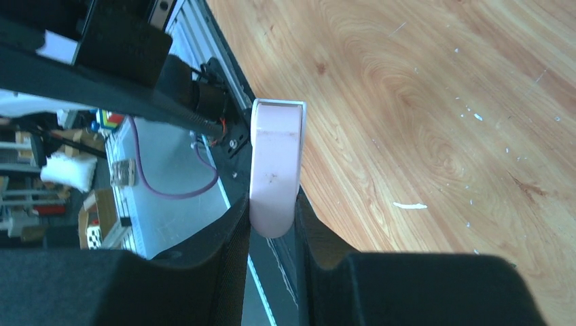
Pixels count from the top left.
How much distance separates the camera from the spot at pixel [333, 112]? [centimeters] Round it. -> Roughly 38 centimeters.
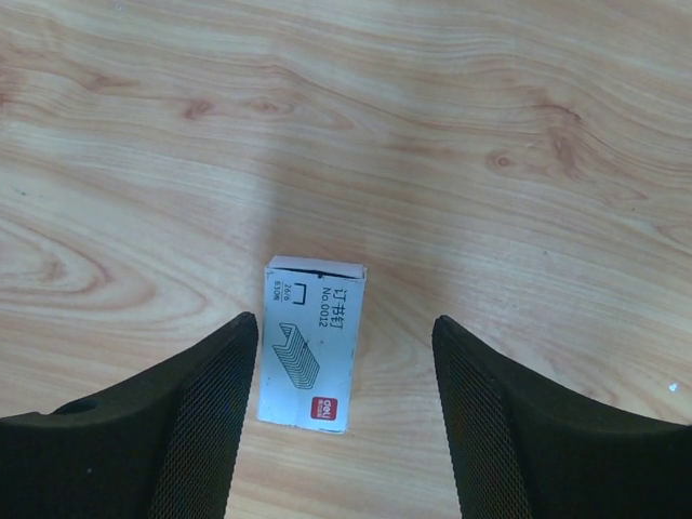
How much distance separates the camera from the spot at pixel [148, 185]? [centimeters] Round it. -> Roughly 16 centimeters.
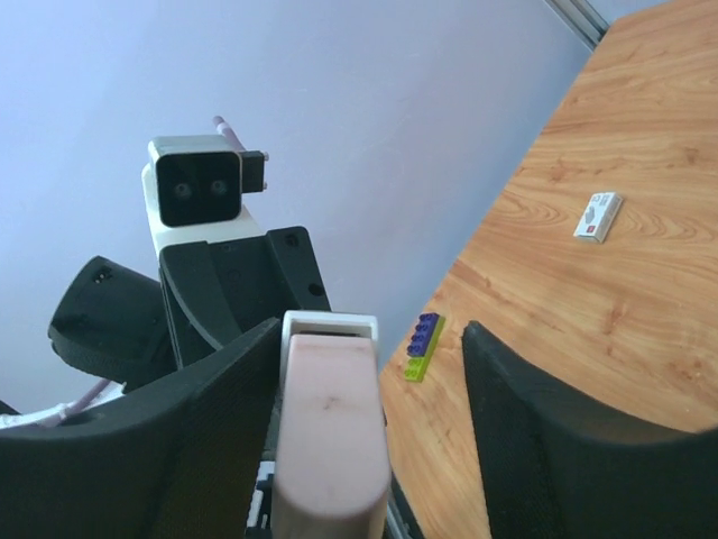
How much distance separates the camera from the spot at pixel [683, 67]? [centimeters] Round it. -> Roughly 52 centimeters.
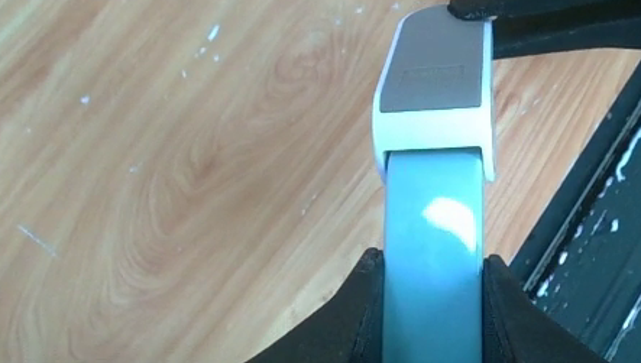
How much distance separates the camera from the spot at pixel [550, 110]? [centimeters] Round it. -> Roughly 37 centimeters.
